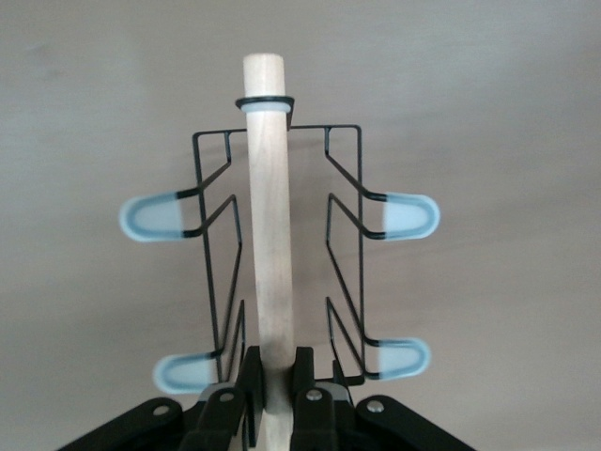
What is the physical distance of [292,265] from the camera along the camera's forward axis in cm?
41.6

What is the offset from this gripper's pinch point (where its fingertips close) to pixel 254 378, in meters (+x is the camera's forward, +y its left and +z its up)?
(-0.029, 0.008, 0.007)

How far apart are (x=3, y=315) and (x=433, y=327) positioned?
52.5cm

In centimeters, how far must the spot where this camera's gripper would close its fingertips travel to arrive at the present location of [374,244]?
26.2

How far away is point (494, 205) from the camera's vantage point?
39.0 centimetres

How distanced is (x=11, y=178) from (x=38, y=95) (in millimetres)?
98

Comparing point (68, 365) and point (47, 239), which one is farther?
point (68, 365)

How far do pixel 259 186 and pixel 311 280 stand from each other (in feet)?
0.989

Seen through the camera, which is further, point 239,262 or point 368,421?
point 239,262

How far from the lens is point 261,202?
0.131 meters

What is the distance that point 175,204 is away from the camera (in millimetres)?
163

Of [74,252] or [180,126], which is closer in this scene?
[180,126]

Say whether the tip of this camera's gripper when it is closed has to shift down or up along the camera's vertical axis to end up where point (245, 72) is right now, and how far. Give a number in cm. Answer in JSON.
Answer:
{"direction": "up", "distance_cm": 11.6}

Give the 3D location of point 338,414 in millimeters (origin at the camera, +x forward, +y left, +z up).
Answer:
(115, -11, -59)

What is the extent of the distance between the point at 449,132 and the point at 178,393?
1.225ft

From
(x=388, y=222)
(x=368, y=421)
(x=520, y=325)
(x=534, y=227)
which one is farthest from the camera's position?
(x=520, y=325)

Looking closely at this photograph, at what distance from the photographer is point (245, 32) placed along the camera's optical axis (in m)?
0.346

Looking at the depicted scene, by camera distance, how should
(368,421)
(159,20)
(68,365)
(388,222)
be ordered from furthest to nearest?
1. (68,365)
2. (159,20)
3. (388,222)
4. (368,421)

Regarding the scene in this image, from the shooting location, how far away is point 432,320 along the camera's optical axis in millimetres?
433

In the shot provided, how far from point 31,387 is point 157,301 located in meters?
0.224

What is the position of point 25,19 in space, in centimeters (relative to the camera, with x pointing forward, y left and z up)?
(34.7, 26.6, 20.1)

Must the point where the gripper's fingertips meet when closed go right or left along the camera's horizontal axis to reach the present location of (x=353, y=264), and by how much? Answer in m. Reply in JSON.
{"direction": "right", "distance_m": 0.067}

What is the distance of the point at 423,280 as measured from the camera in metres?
0.418

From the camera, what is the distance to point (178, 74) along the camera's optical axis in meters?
0.359

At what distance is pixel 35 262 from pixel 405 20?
480 millimetres

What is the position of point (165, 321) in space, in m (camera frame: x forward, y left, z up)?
(0.441, 0.168, -0.112)

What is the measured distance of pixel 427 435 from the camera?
9.5 cm
